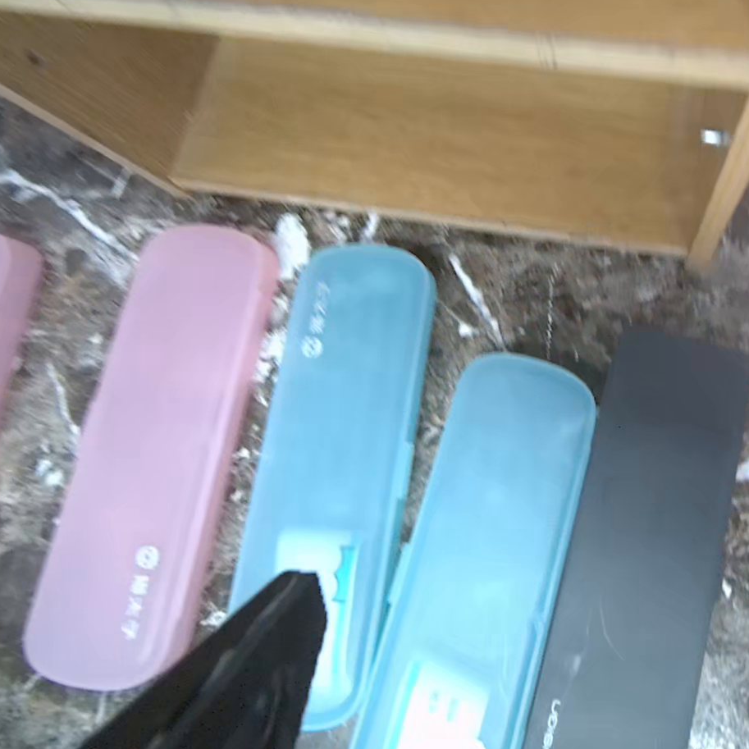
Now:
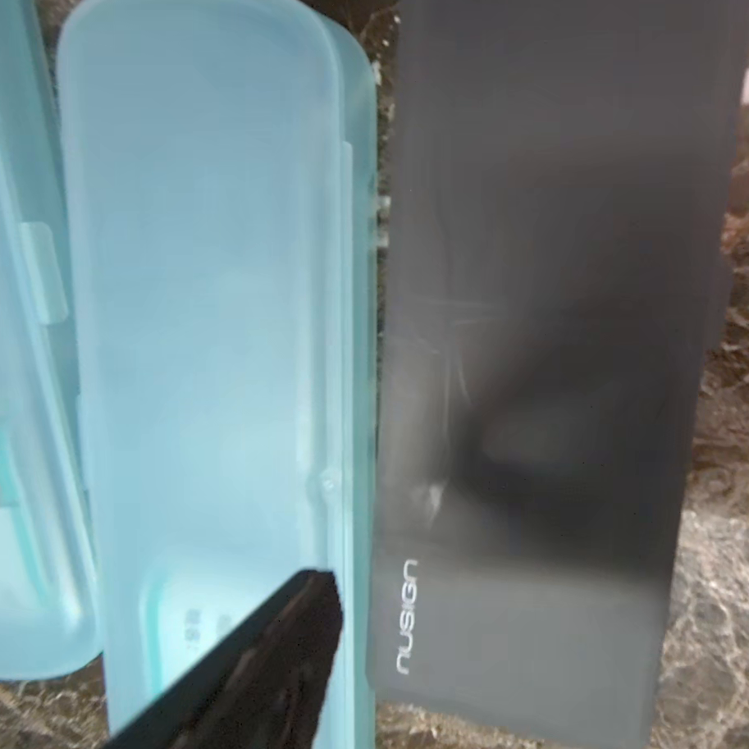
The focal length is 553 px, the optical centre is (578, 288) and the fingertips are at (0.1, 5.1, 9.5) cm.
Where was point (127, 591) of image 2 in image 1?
[395, 674]
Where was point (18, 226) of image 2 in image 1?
[404, 443]
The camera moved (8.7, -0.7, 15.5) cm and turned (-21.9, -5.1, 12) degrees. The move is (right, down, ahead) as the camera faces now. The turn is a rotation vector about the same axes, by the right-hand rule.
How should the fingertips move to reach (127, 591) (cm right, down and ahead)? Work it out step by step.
Match in image 1: (395, 674)
Lens distortion: small
With the camera's turn undone = (395, 674) rotated by (21.9, 5.1, -12) degrees = (522, 431)
Shift in x = 522 - 127 = 395 px
Pixels from centre = 522 - 578 = -56 px
Depth = (focal length * move right - pixels from centre * move ahead) / shift = (553 * 8.7 - (-56) * 15.5) / 395 = (4811.1 - (-868)) / 395 = 5679.1 / 395 = 14.4 cm
Right of the camera: about -11.8 cm
Down from the camera: about 7.4 cm
From the fingertips = (right, down, depth) - fingertips = (-11.8, 7.4, 14.4) - (0.1, 5.1, 9.5) = (-11.9, 2.3, 4.9) cm
Between the fingers? no
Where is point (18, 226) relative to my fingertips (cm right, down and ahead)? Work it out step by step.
Match in image 1: (404, 443)
Lens distortion: small
With the camera's turn undone = (404, 443) rotated by (21.9, 5.1, -12) degrees = (475, 254)
Shift in x = 475 - 18 = 457 px
Pixels from centre = 475 - 578 = -103 px
Depth = (focal length * move right - pixels from centre * move ahead) / shift = (553 * 8.7 - (-103) * 15.5) / 457 = (4811.1 - (-1596.5)) / 457 = 6407.6 / 457 = 14.0 cm
Right of the camera = (x - centre x) * depth / focal length = (18 - 578) * 14.0 / 553 = -14.2 cm
Down from the camera = (y - centre y) * depth / focal length = (226 - 288) * 14.0 / 553 = -1.6 cm
From the fingertips = (right, down, depth) - fingertips = (-14.2, -1.6, 14.0) - (0.1, 5.1, 9.5) = (-14.3, -6.7, 4.5) cm
Between the fingers? no
